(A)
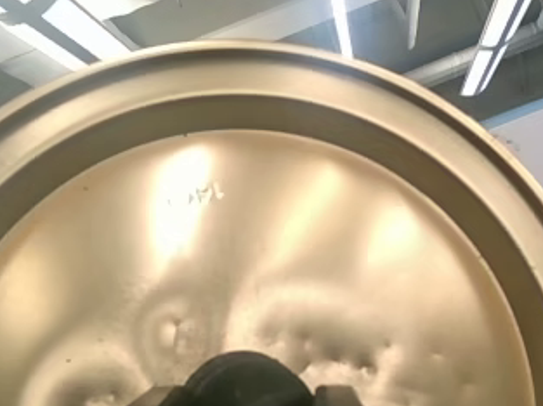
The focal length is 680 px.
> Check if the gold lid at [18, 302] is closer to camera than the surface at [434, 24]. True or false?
true
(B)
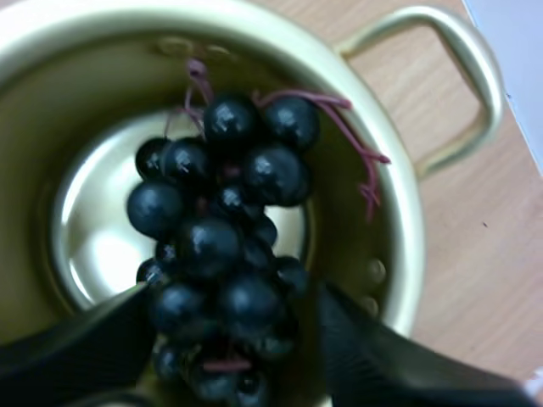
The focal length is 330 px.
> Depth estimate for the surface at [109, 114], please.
0.5ft
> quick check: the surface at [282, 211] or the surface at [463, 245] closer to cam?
the surface at [282, 211]
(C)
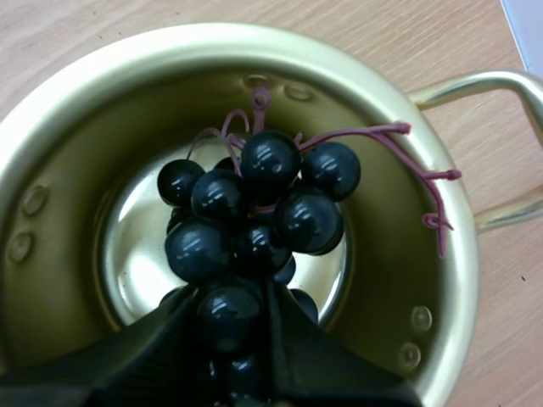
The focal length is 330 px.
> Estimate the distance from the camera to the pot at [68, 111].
0.3ft
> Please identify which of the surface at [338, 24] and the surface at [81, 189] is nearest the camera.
the surface at [81, 189]
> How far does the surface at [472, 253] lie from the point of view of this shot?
0.4ft
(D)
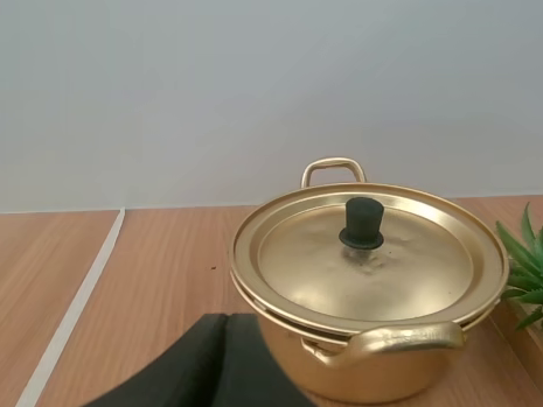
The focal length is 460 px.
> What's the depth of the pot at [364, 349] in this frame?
0.6ft
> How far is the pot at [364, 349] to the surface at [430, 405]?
0.3ft
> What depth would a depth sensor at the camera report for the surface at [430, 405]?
0.9ft
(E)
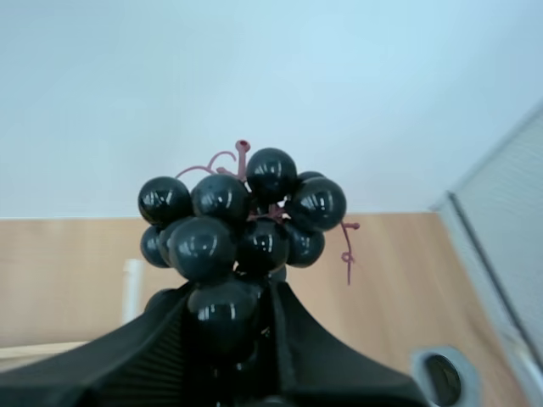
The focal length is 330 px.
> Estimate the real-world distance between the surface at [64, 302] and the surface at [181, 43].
0.9ft
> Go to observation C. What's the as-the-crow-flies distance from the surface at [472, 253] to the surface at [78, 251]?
0.5ft
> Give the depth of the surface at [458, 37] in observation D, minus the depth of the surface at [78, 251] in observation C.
0.9ft
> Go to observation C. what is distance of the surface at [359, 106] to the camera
0.3ft
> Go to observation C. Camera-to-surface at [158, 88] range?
0.3ft
